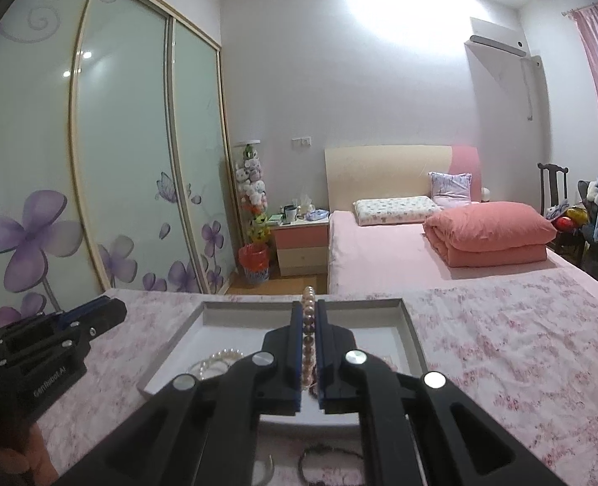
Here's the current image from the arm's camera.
the wardrobe doors at <122, 162>/the point at <219, 251> farther from lens: the point at <219, 251>
depth at the point at <248, 227>: 2.35 m
the point at <276, 196> camera distance: 2.36 m
distance camera to the point at <401, 40>: 1.71 m
